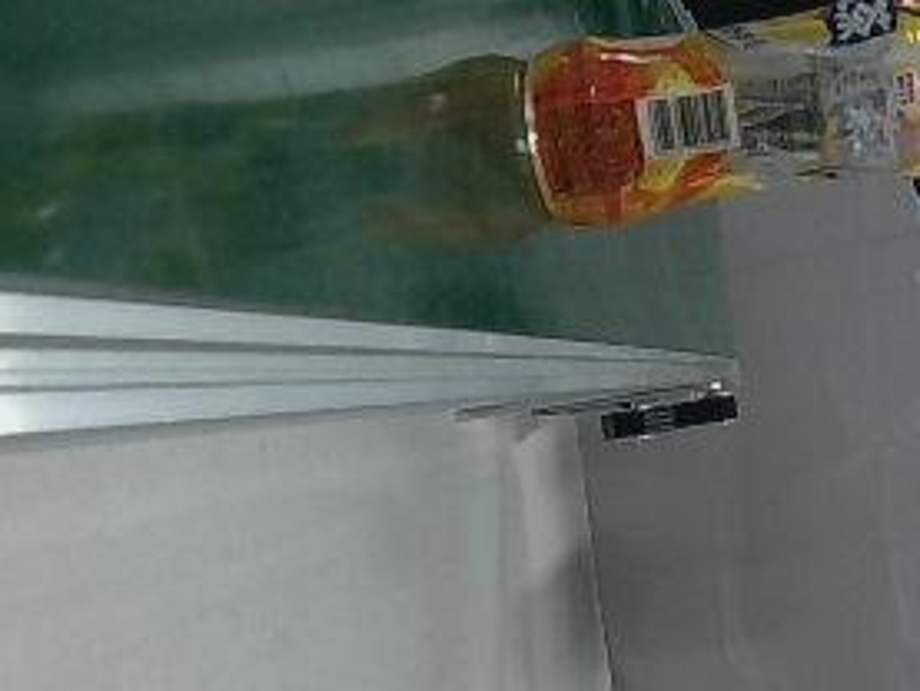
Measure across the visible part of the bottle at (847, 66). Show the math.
Actual span ≈ 6.2 cm
Edge pixels: (837, 6), (864, 170)
Span in pixels = √((864 − 837)² + (170 − 6)²) = 166 px
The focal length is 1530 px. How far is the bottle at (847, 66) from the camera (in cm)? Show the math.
Distance from the camera = focal length × actual span ÷ span in pixels = 1530 × 6.2 ÷ 166 = 57.1 cm
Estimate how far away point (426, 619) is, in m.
1.013
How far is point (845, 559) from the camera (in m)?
1.545
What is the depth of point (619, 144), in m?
0.549
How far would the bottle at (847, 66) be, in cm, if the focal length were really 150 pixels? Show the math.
Distance from the camera = focal length × actual span ÷ span in pixels = 150 × 6.2 ÷ 166 = 5.6 cm
